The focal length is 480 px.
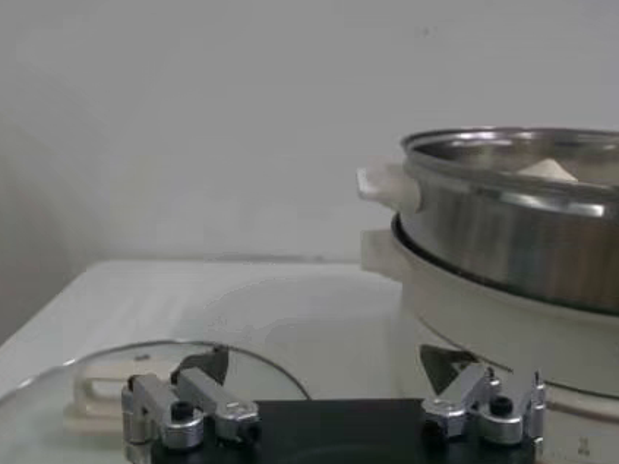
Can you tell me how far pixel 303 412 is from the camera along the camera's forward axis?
6.59 inches

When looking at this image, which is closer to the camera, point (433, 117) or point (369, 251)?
point (369, 251)

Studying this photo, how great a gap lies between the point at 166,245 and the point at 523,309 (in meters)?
0.551

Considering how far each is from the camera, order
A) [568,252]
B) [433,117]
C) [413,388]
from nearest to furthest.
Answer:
[568,252]
[413,388]
[433,117]

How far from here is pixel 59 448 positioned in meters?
0.362

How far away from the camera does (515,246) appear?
0.290m

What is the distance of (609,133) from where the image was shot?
479mm

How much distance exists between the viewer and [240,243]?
2.368 feet

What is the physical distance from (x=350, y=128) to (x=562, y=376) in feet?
1.467

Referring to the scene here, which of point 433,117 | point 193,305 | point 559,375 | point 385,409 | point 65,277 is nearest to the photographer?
point 385,409

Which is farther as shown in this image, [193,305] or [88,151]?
[88,151]

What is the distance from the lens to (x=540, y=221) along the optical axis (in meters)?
0.277

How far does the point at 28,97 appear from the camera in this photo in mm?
658

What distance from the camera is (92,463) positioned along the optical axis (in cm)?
35.1

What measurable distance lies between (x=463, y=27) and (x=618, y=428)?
505mm

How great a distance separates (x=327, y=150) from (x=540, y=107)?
29.3cm

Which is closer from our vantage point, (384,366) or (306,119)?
(384,366)

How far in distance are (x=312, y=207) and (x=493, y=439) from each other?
0.562 m

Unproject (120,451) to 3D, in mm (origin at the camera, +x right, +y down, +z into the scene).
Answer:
(-145, 169, 362)

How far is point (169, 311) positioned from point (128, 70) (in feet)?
1.077

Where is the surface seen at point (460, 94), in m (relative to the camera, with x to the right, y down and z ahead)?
(0.202, -0.184, 0.650)

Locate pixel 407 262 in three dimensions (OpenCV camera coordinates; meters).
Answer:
(0.076, 0.024, 0.373)

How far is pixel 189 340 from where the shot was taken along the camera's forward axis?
0.515 metres
